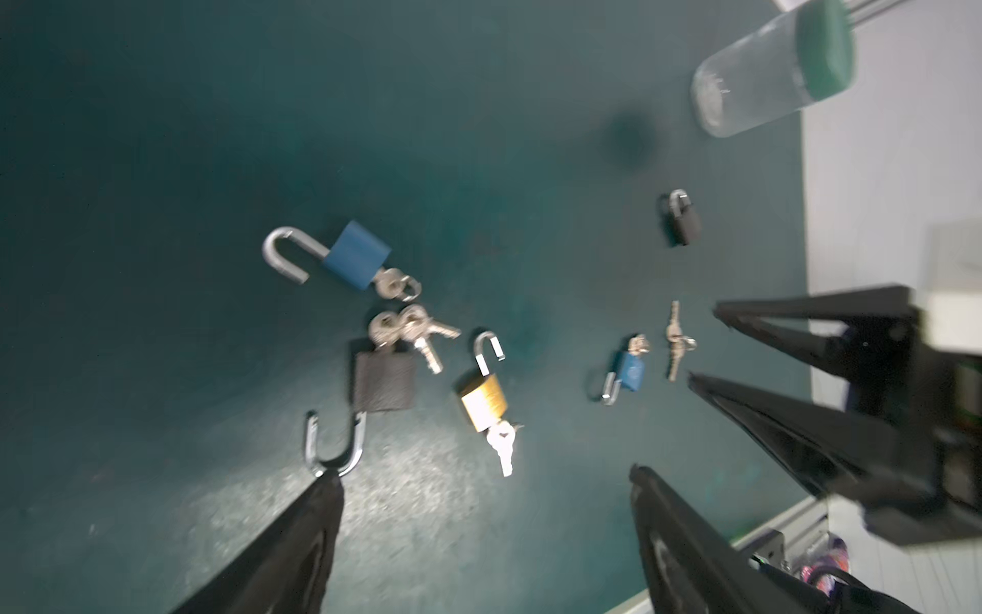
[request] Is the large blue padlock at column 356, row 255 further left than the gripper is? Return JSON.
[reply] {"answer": true}
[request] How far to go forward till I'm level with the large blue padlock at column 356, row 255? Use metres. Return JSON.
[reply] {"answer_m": 0.104}
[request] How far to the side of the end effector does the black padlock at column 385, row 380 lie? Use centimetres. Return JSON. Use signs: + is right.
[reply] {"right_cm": -5.0}
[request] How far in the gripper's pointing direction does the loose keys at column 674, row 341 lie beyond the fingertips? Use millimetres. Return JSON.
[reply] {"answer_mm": 221}
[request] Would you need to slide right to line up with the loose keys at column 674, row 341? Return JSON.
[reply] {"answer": true}
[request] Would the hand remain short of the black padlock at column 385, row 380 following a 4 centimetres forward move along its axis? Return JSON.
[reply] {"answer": true}
